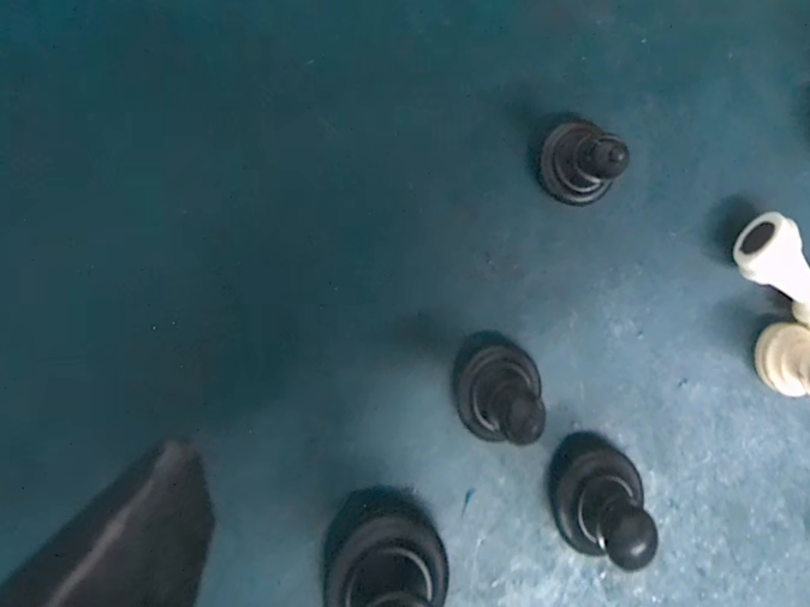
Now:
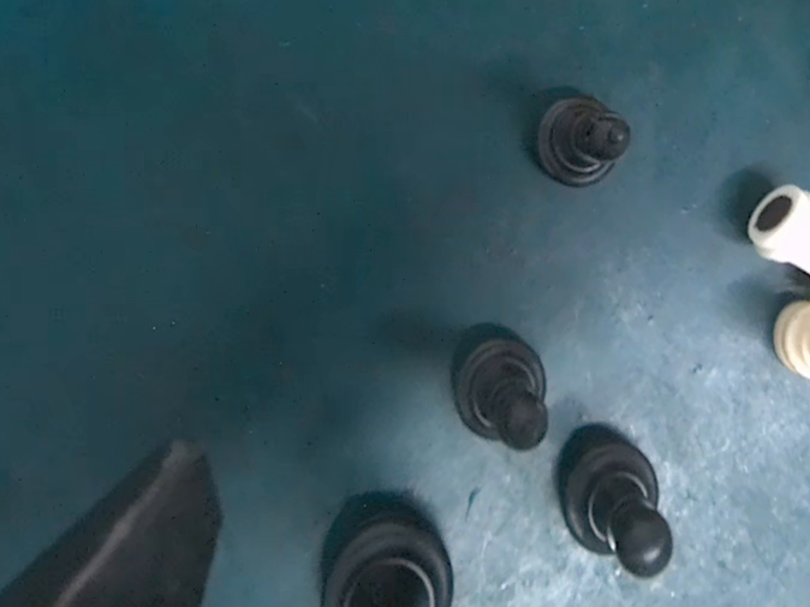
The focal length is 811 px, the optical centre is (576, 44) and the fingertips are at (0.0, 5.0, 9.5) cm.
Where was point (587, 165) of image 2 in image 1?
[587, 185]
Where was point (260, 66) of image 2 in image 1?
[285, 81]
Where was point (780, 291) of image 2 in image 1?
[761, 313]
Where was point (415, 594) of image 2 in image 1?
[415, 578]
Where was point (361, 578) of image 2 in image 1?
[363, 566]
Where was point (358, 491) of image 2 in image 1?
[361, 486]
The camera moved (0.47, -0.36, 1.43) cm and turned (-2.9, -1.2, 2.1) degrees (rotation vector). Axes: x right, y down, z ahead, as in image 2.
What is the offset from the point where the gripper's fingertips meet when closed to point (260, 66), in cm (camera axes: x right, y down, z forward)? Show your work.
Same point in image 1: (285, 81)
Lens distortion: small
Corrected for the turn = (285, 81) rotated by (2.9, 1.2, -2.1) degrees = (305, 50)
Parallax in x = 305 - 260 = 45 px
Pixels from centre = 305 - 576 = -271 px
Depth = (focal length · move right - pixels from centre · move ahead) / parallax = (811 · 0.47 - (-271) · 1.43) / 45 = (381.17 - (-387.53)) / 45 = 768.7 / 45 = 17.1 cm
Right of the camera = (x - centre x) · depth / focal length = (260 - 576) · 17.1 / 811 = -6.7 cm
Down from the camera = (y - centre y) · depth / focal length = (66 - 44) · 17.1 / 811 = 0.5 cm
From the fingertips = (right, down, depth) - fingertips = (-6.7, 0.5, 17.1) - (0.0, 5.0, 9.5) = (-6.7, -4.5, 7.6) cm
If I closed now, would that point be between the fingertips? no
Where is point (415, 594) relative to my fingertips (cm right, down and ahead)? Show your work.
Same point in image 1: (415, 578)
Lens distortion: small
Corrected for the turn = (415, 578) rotated by (2.9, 1.2, -2.1) degrees = (456, 524)
Parallax in y = 524 - 594 = -70 px
Pixels from centre = 524 - 44 = 480 px
Depth = (focal length · move down - pixels from centre · move ahead) / parallax = (811 · (-0.36) - 480 · 1.43) / (-70) = (-291.96 - 686.4) / (-70) = -978.36 / (-70) = 14.0 cm
Right of the camera ≈ -2.8 cm
Down from the camera ≈ 8.9 cm
From the fingertips = (right, down, depth) - fingertips = (-2.8, 8.9, 14.0) - (0.0, 5.0, 9.5) = (-2.8, 3.9, 4.5) cm
If I closed now, would that point be between the fingertips? no
